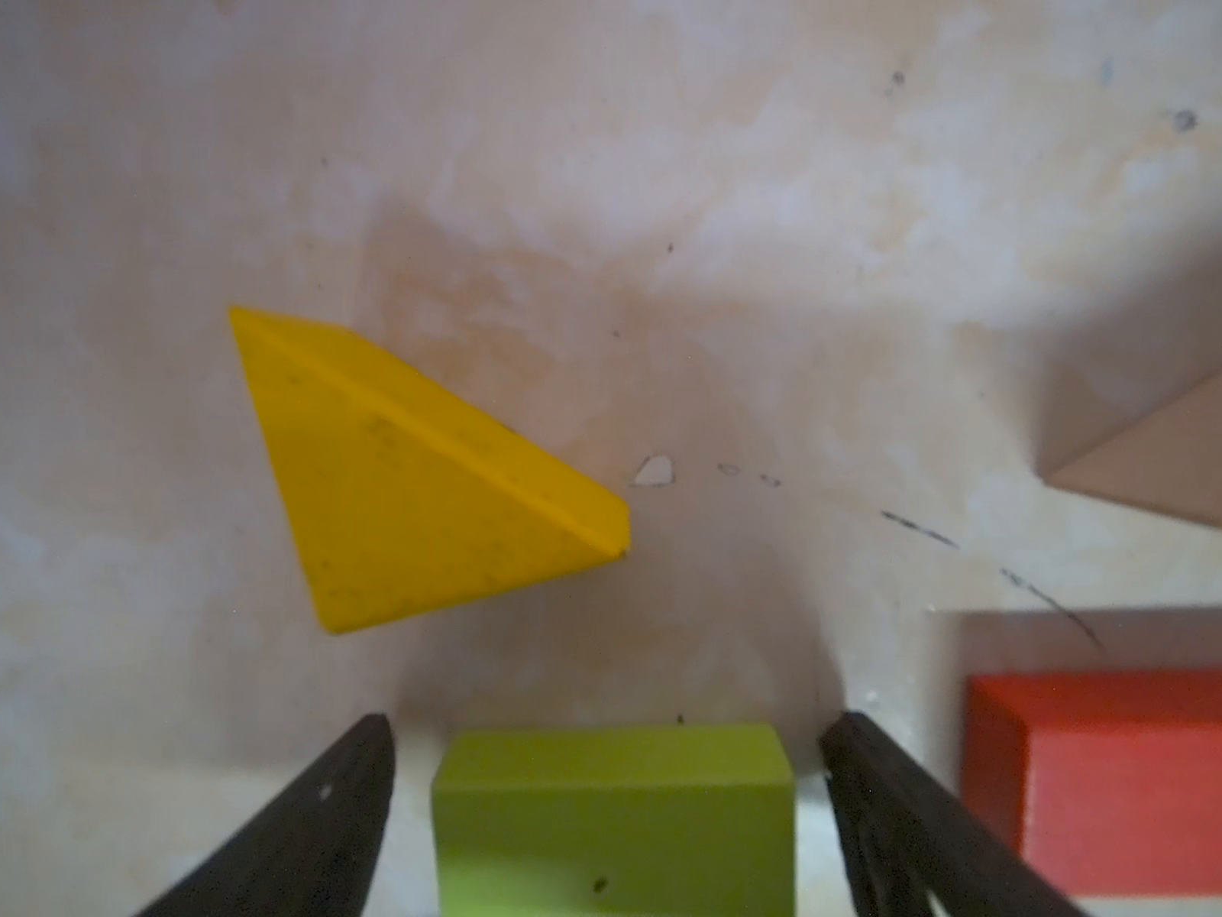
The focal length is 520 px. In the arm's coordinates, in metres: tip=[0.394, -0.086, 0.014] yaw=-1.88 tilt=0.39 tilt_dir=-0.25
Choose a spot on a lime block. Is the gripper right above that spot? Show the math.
Lime block: at (615, 816)
Going straight down, the gripper lands at: (610, 744)
Gap right in the picture ≈ 0.002 m
Gap up in the picture ≈ -0.005 m
Picture right, in the arm's axes = (cos(yaw), sin(yaw)) = (cos(-1.88), sin(-1.88)) = (-0.304, -0.953)
Picture up, in the arm's axes = (-sin(yaw), cos(yaw)) = (0.953, -0.304)
Move = gap right * picture right + gap up * picture up = 0.002 * (-0.304, -0.953) + (-0.005) * (0.953, -0.304) = (-0.005, 0.000) m
Goal = tip + move = (0.394, -0.086) + (-0.005, 0.000) = (0.389, -0.086) m
Distance to move = sqrt((-0.005)^2 + 0.000^2) = 0.005 m
Lined up (within 0.02 m)? 0.005 < 0.02, so yes
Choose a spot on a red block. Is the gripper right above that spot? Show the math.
Red block: at (1154, 772)
Going straight down, the gripper lands at: (610, 744)
Gap right in the picture ≈ 0.086 m
Gap up in the picture ≈ 0.004 m
Picture right, in the arm's axes = (cos(yaw), sin(yaw)) = (cos(-1.88), sin(-1.88)) = (-0.304, -0.953)
Picture up, in the arm's axes = (-sin(yaw), cos(yaw)) = (0.953, -0.304)
Move = gap right * picture right + gap up * picture up = 0.086 * (-0.304, -0.953) + 0.004 * (0.953, -0.304) = (-0.022, -0.083) m
Goal = tip + move = (0.394, -0.086) + (-0.022, -0.083) = (0.372, -0.169) m
Distance to move = sqrt((-0.022)^2 + (-0.083)^2) = 0.086 m
Lined up (within 0.02 m)? 0.086 >= 0.02, so no
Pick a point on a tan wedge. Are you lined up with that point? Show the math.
Tan wedge: at (1201, 443)
Going straight down, the gripper lands at: (610, 744)
Gap right in the picture ≈ 0.086 m
Gap up in the picture ≈ 0.053 m
Picture right, in the arm's axes = (cos(yaw), sin(yaw)) = (cos(-1.88), sin(-1.88)) = (-0.304, -0.953)
Picture up, in the arm's axes = (-sin(yaw), cos(yaw)) = (0.953, -0.304)
Move = gap right * picture right + gap up * picture up = 0.086 * (-0.304, -0.953) + 0.053 * (0.953, -0.304) = (0.024, -0.098) m
Goal = tip + move = (0.394, -0.086) + (0.024, -0.098) = (0.418, -0.184) m
Distance to move = sqrt(0.024^2 + (-0.098)^2) = 0.101 m
Lined up (within 0.02 m)? 0.101 >= 0.02, so no
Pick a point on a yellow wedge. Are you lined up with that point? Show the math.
Yellow wedge: at (414, 475)
Going straight down, the gripper lands at: (610, 744)
Gap right in the picture ≈ -0.023 m
Gap up in the picture ≈ 0.050 m
Picture right, in the arm's axes = (cos(yaw), sin(yaw)) = (cos(-1.88), sin(-1.88)) = (-0.304, -0.953)
Picture up, in the arm's axes = (-sin(yaw), cos(yaw)) = (0.953, -0.304)
Move = gap right * picture right + gap up * picture up = -0.023 * (-0.304, -0.953) + 0.050 * (0.953, -0.304) = (0.055, 0.007) m
Goal = tip + move = (0.394, -0.086) + (0.055, 0.007) = (0.449, -0.079) m
Distance to move = sqrt(0.055^2 + 0.007^2) = 0.055 m
Lined up (within 0.02 m)? 0.055 >= 0.02, so no
